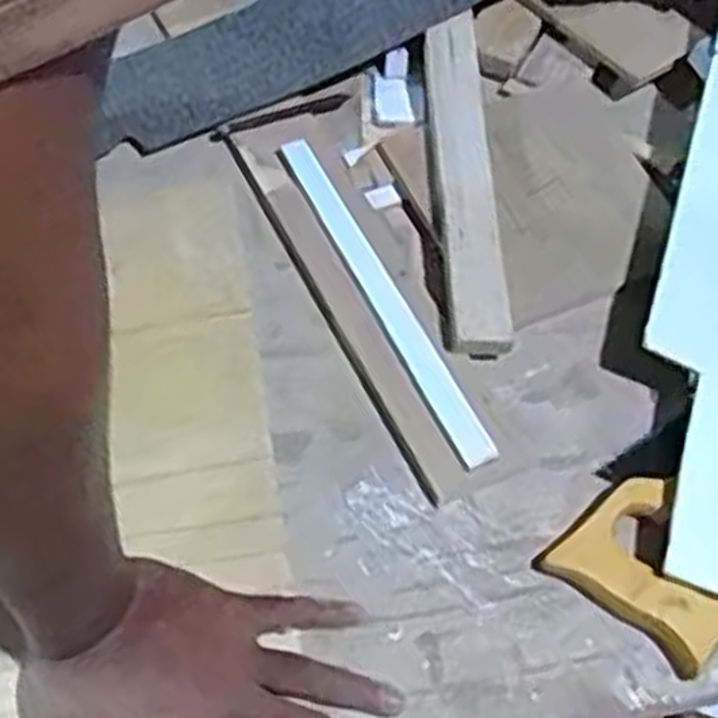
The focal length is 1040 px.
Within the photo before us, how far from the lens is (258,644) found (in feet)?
1.731

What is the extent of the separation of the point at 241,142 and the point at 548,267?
0.225 m

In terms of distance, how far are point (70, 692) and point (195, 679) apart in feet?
0.188

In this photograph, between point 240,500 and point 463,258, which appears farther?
point 463,258

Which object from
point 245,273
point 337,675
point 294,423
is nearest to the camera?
point 337,675

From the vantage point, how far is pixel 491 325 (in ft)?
2.008

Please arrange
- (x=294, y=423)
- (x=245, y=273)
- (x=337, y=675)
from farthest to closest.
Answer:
(x=245, y=273), (x=294, y=423), (x=337, y=675)

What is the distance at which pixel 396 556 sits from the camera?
571mm

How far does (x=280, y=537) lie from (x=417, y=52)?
0.371 m

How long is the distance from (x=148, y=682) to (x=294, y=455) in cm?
15.2

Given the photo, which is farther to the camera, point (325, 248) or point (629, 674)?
point (325, 248)

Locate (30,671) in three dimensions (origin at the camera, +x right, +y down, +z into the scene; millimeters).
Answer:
(-155, 147, 500)

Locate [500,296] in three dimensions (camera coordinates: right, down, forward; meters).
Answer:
(0.085, -0.038, 0.622)

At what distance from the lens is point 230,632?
0.525 m

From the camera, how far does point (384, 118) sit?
0.736 metres

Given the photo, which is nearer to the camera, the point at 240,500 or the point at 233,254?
the point at 240,500

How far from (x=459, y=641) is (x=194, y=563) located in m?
0.143

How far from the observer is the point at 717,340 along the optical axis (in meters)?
0.671

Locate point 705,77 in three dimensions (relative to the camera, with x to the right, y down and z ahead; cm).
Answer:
(24.1, -19.6, 71.5)

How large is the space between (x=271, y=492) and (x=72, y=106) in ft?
1.185

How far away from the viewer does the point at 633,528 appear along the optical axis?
58.8 centimetres

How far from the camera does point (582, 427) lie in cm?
61.9

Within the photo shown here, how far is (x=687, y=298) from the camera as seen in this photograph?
0.678 m
